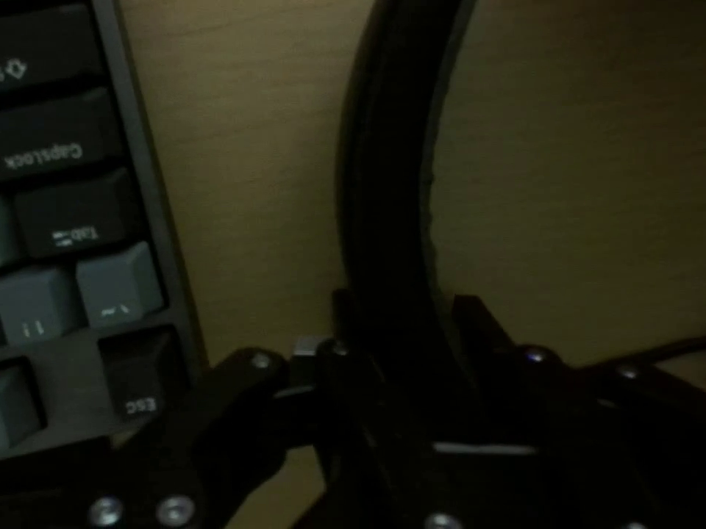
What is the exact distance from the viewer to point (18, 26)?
0.388ft

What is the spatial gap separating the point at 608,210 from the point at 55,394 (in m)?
0.175

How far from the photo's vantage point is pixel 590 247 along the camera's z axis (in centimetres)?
18.2

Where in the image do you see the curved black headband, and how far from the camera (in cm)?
[388,184], 10.9 cm

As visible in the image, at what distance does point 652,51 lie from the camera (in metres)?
0.171

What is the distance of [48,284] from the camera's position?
0.415ft

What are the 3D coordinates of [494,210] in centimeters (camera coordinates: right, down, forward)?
(4.4, -1.7, 17.3)

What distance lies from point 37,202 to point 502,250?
0.439 ft

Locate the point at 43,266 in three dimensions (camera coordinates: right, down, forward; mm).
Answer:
(-79, 0, 132)

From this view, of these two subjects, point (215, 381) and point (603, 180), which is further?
point (603, 180)

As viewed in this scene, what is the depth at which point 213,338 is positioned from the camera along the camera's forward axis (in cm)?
16.6

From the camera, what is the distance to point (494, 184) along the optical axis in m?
0.171

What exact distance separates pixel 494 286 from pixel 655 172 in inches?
2.46

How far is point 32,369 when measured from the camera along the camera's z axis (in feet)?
0.457

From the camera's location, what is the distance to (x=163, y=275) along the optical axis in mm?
142

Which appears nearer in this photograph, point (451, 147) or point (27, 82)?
point (27, 82)

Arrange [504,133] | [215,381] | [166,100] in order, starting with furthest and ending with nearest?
1. [504,133]
2. [166,100]
3. [215,381]

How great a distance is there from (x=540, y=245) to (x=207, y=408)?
0.397 feet
